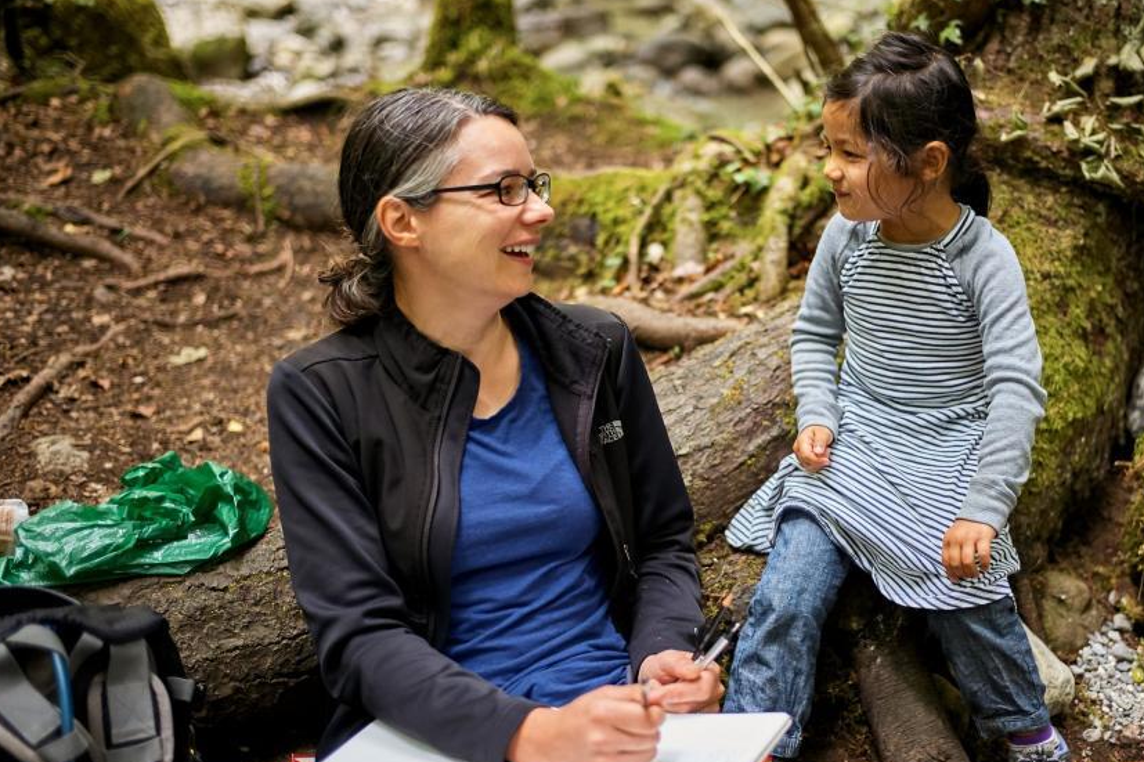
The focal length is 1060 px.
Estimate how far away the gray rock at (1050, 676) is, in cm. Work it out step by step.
Endpoints: (1029, 627), (1055, 715)
Real size ≈ 29.3 cm
Apparent size = sqrt((1055 - 1029)^2 + (715 - 627)^2) = 92 px
Distance from the camera = focal length * real size / apparent size = 1060 * 29.3 / 92 = 337.6 cm
